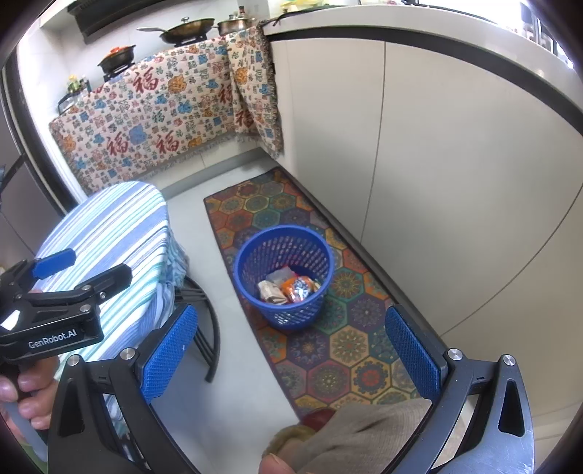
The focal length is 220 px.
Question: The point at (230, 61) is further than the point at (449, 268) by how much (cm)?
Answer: 35.9 centimeters behind.

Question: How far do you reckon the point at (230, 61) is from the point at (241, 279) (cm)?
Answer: Roughly 94.1 centimeters in a straight line.

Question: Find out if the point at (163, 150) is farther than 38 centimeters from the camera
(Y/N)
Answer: Y

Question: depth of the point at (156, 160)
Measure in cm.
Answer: Roughly 94.3 centimeters.

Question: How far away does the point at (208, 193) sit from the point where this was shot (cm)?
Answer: About 116.1 centimeters.

